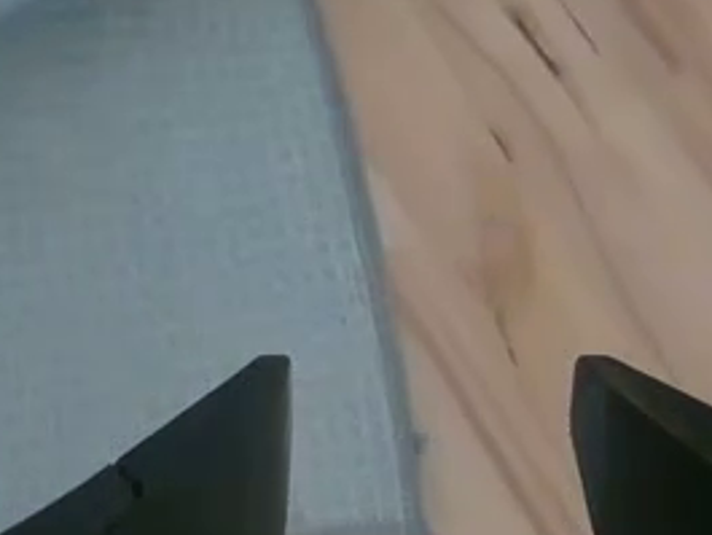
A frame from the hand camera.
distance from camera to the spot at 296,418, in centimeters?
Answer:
26.0
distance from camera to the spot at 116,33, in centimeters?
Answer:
27.6
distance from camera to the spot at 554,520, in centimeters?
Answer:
27.2
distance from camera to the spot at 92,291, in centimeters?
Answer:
25.4
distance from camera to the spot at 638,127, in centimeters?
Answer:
31.6
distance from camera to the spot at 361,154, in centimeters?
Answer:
28.7
